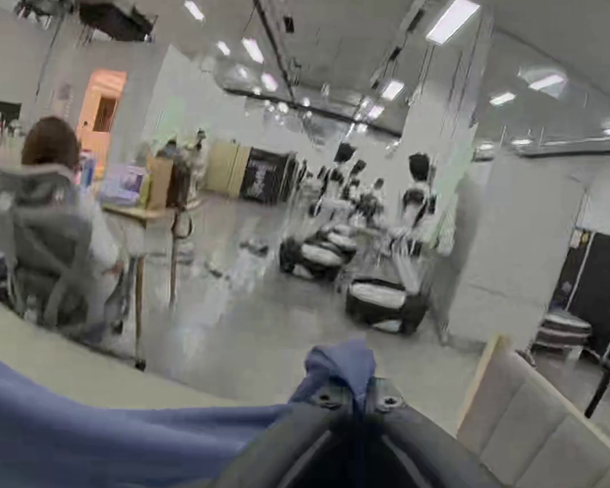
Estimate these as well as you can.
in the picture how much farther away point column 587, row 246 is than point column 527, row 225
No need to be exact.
2 ft
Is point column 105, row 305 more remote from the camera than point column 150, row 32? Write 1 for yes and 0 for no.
0
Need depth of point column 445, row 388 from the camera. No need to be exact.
6 ft
